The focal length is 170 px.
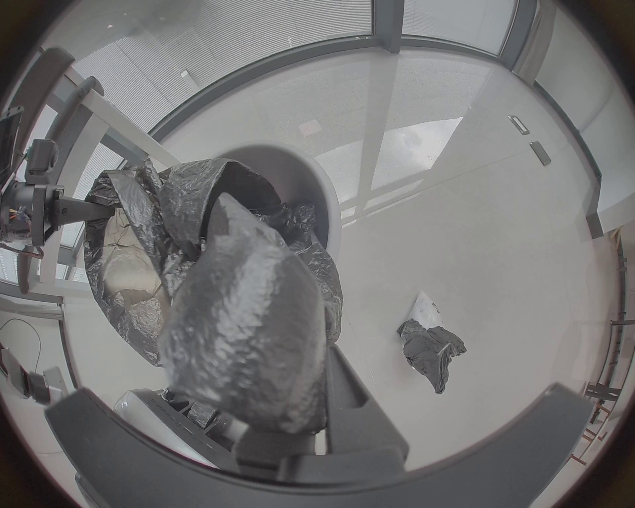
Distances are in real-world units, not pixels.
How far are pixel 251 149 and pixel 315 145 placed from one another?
344mm

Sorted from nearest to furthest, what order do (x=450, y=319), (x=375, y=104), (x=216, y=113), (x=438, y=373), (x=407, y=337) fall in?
1. (x=438, y=373)
2. (x=407, y=337)
3. (x=450, y=319)
4. (x=375, y=104)
5. (x=216, y=113)

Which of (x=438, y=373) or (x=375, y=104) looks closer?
(x=438, y=373)

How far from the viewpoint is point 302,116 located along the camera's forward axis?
48.4 centimetres

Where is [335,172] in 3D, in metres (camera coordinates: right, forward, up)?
(0.048, 0.424, 0.216)

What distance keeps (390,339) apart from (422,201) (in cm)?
33.3

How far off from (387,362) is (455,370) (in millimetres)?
184

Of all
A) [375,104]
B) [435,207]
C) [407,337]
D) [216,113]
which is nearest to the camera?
[407,337]

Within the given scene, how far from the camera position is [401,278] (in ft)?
1.153

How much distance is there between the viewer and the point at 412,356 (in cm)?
22.8

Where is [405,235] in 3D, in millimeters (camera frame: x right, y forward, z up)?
(204, 367, 43)

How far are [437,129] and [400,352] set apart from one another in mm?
654

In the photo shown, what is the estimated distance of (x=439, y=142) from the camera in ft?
1.298

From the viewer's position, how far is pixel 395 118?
1.417 ft

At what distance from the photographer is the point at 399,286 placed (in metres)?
0.349

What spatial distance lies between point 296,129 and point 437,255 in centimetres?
54.6

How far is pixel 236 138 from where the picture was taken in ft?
1.680

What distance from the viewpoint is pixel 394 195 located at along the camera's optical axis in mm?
387

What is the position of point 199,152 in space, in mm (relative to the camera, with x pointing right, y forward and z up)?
(-472, 536, 406)

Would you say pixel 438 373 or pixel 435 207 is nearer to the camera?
pixel 438 373

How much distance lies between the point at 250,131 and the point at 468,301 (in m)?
0.837

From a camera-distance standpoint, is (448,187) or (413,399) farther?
(448,187)

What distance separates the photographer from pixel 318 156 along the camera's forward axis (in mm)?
441
